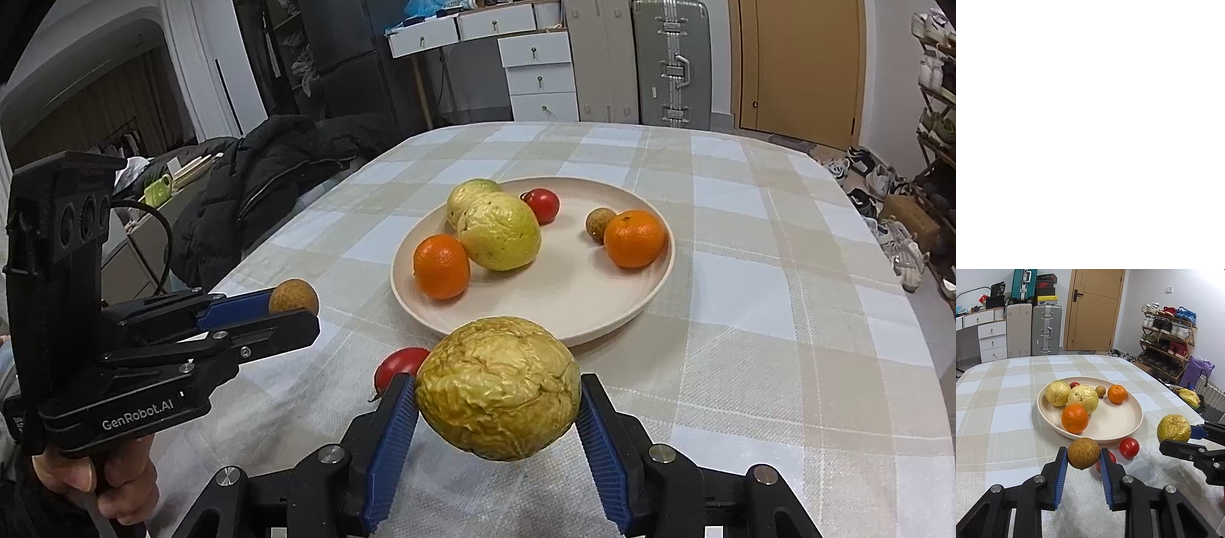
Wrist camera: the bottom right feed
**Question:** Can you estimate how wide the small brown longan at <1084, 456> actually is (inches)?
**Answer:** Just about 1.1 inches.

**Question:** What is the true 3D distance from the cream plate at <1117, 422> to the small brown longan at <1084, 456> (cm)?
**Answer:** Looks like 21.4 centimeters.

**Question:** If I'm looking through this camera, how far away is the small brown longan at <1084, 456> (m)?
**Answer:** Maybe 0.108 meters.

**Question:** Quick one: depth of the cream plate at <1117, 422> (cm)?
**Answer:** The cream plate at <1117, 422> sits about 30.8 centimeters away.

